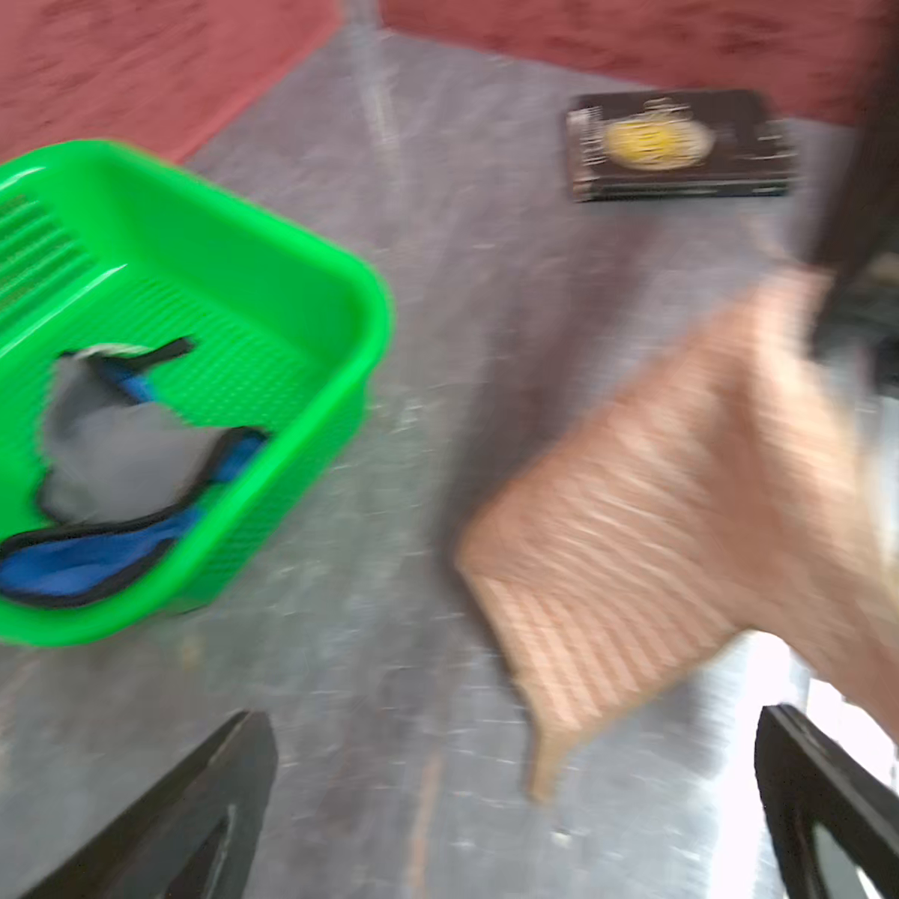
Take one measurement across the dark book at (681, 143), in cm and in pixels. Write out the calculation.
Physical size ≈ 22.2 cm
Edges: (567, 147), (788, 140)
Apparent size = sqrt((788 - 567)^2 + (147 - 140)^2) = 221 px
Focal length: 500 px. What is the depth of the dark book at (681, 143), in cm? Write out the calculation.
Distance = focal length * physical size / apparent size = 500 * 22.2 / 221 = 50.2 cm
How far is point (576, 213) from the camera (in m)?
0.50
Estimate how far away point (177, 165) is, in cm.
56.8
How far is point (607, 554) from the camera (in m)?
0.23
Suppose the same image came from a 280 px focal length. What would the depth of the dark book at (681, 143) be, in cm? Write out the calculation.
Distance = focal length * physical size / apparent size = 280 * 22.2 / 221 = 28.1 cm
